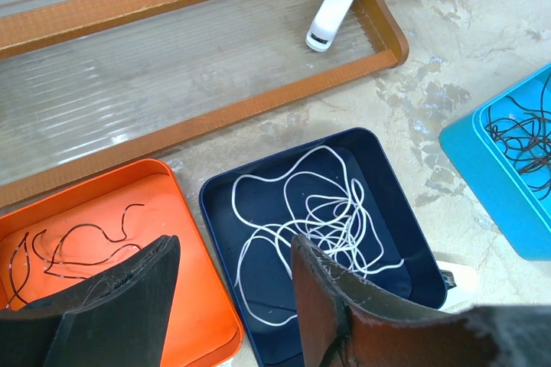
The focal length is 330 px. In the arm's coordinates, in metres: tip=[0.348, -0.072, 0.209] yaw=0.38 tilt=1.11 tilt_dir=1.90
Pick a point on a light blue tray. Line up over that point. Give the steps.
Light blue tray: at (533, 219)
Spot straight below the gripper: (222, 259)
Gap right in the picture ~ 0.319 m
Gap up in the picture ~ 0.044 m
Picture right, in the arm's axes = (cos(yaw), sin(yaw)) = (cos(0.38), sin(0.38)) = (0.929, 0.371)
Picture up, in the arm's axes = (-sin(yaw), cos(yaw)) = (-0.371, 0.929)
Move = gap right * picture right + gap up * picture up = 0.319 * (0.929, 0.371) + 0.044 * (-0.371, 0.929) = (0.280, 0.159) m
Goal = tip + move = (0.348, -0.072) + (0.280, 0.159) = (0.628, 0.087) m
Distance to move = sqrt(0.280**2 + 0.159**2) = 0.322 m
Already lined up (within 0.02 m)? 0.322 >= 0.02, so no
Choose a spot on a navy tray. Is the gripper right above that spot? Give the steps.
Navy tray: at (414, 280)
Spot straight below the gripper: (222, 259)
Gap right in the picture ~ 0.201 m
Gap up in the picture ~ -0.018 m
Picture right, in the arm's axes = (cos(yaw), sin(yaw)) = (cos(0.38), sin(0.38)) = (0.929, 0.371)
Picture up, in the arm's axes = (-sin(yaw), cos(yaw)) = (-0.371, 0.929)
Move = gap right * picture right + gap up * picture up = 0.201 * (0.929, 0.371) + (-0.018) * (-0.371, 0.929) = (0.193, 0.058) m
Goal = tip + move = (0.348, -0.072) + (0.193, 0.058) = (0.541, -0.014) m
Distance to move = sqrt(0.193**2 + 0.058**2) = 0.202 m
Lined up (within 0.02 m)? 0.202 >= 0.02, so no
